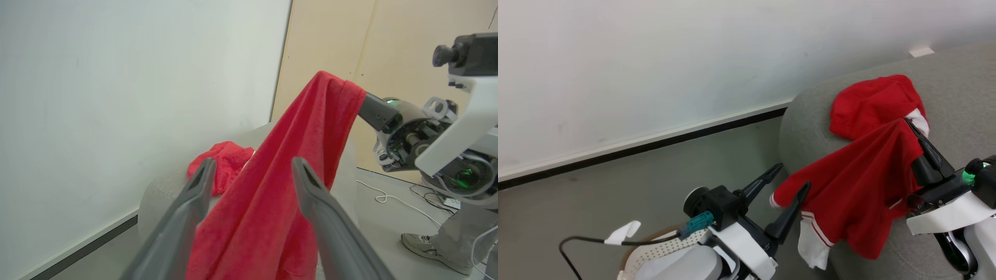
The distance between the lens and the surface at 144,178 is 748 mm.
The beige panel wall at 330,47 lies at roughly 1437 mm from the camera.
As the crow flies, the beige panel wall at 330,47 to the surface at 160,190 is 1558 mm.
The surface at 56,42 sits 406 mm from the camera.
